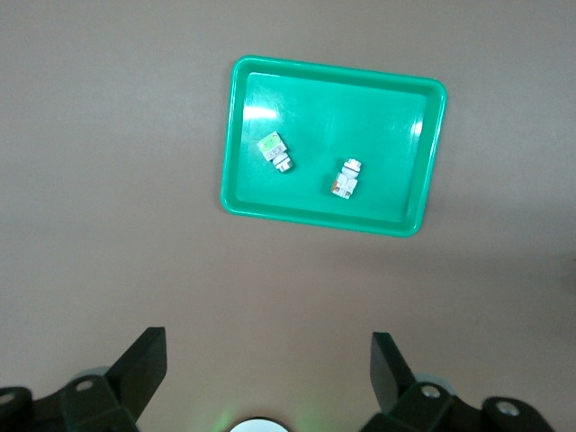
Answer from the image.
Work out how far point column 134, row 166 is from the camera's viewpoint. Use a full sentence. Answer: Along the camera's viewing axis, point column 134, row 166 is 23.6 in out.
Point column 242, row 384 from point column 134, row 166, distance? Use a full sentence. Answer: The estimated distance from point column 134, row 166 to point column 242, row 384 is 18.0 in.
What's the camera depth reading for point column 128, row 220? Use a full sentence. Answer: The image puts point column 128, row 220 at a depth of 24.4 in.
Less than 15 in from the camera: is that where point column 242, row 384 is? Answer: Nope
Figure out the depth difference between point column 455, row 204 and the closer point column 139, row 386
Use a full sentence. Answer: Point column 455, row 204 is farther from the camera than point column 139, row 386 by 18.5 in.
